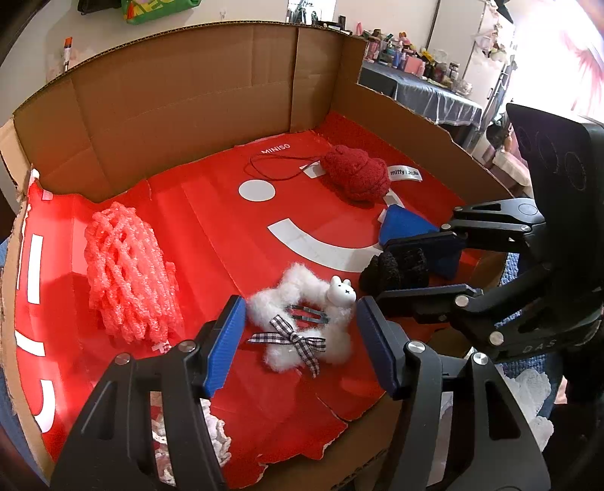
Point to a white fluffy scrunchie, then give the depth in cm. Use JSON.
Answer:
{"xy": [302, 321], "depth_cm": 11.7}

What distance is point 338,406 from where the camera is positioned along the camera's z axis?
9.6 centimetres

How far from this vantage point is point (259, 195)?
0.626 feet

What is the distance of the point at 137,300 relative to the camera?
0.277 ft

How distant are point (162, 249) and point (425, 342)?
187mm

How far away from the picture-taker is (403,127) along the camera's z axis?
20.5 cm

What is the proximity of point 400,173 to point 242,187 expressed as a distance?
139mm

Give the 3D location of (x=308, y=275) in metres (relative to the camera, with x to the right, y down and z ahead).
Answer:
(0.005, 0.020, 0.133)

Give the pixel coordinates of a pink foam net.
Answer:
(128, 272)

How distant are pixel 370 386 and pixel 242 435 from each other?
72mm

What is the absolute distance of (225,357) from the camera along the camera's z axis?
0.081m

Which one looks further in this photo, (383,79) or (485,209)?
(383,79)

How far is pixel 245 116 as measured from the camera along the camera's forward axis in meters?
0.212

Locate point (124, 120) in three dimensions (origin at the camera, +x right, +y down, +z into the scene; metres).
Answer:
(-0.146, -0.101, 0.134)

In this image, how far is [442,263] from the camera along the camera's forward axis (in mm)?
157

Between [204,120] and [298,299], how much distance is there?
0.599ft

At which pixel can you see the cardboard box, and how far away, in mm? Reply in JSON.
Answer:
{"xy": [196, 94], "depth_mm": 163}

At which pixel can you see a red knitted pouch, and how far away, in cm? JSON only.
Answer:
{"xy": [357, 176], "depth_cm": 18.8}

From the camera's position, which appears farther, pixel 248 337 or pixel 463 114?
pixel 463 114

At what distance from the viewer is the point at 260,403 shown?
9.7 centimetres
